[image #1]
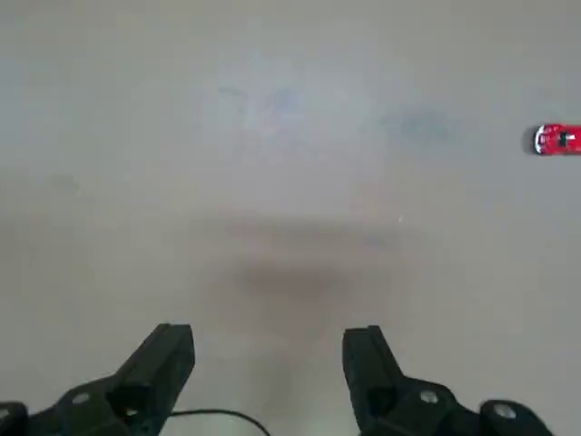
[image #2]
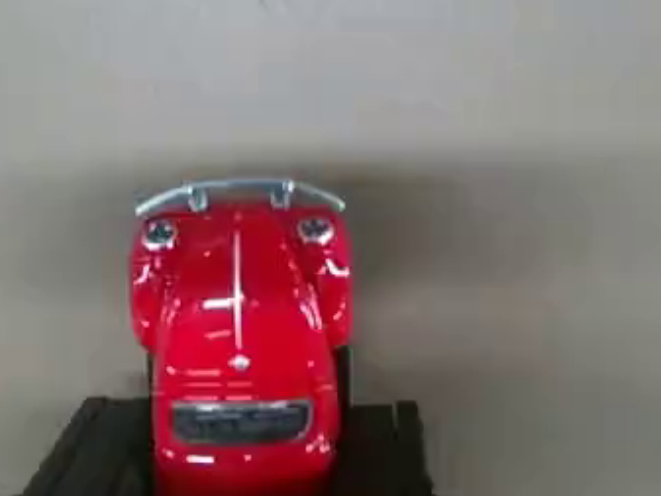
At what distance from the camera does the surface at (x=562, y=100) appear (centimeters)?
17.7 centimeters
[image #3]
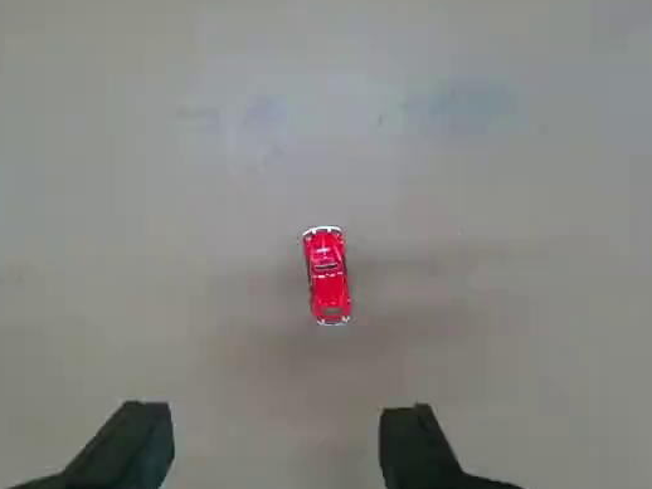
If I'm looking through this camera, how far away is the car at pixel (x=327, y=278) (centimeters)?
53.6 centimeters
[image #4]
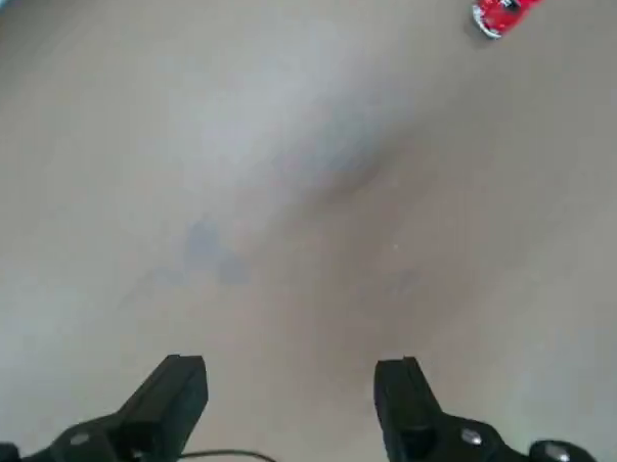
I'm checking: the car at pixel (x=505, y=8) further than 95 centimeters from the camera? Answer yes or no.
No
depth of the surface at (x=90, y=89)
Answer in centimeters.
43.9 centimeters
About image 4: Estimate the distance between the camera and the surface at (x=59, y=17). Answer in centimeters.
42.1 centimeters
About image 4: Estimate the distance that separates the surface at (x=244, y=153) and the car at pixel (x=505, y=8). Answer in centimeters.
31.5 centimeters
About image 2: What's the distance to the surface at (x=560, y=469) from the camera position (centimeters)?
19.5 centimeters
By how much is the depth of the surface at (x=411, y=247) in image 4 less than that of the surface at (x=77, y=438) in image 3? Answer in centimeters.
10.4 centimeters
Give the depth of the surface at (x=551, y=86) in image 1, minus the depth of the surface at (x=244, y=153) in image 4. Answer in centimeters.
7.1 centimeters
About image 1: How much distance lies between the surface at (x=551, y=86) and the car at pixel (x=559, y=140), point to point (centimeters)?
8.3 centimeters
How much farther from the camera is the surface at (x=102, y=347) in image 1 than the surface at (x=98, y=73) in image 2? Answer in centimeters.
41.3 centimeters
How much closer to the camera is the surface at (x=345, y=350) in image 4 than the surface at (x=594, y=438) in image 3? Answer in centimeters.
7.9 centimeters
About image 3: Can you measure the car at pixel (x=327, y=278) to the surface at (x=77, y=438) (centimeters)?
37.9 centimeters
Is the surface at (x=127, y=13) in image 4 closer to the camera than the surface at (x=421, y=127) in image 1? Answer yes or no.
Yes
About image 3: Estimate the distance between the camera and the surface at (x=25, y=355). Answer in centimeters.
57.5 centimeters
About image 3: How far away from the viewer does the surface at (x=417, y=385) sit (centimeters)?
58.8 centimeters
